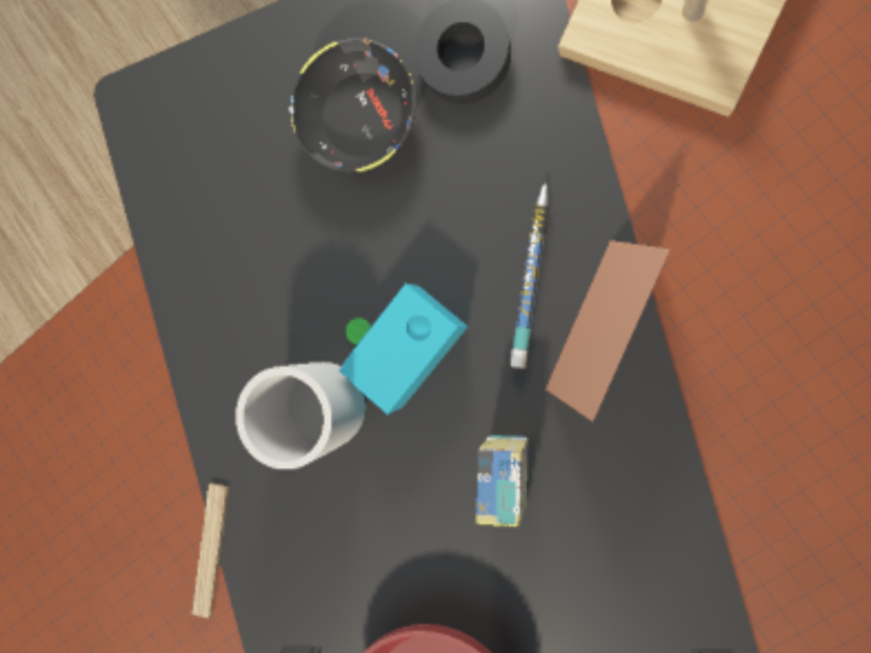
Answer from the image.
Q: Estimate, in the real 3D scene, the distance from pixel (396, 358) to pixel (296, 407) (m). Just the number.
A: 0.099
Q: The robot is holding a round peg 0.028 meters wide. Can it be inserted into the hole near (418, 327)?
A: No.
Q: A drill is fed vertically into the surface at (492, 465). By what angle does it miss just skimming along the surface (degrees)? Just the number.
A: 90
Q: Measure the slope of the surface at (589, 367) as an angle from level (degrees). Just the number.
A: 61
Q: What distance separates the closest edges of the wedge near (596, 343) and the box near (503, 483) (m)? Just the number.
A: 0.035
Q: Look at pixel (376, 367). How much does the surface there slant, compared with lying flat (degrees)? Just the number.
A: 0
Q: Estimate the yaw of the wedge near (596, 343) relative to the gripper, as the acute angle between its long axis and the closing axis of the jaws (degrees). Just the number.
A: 67
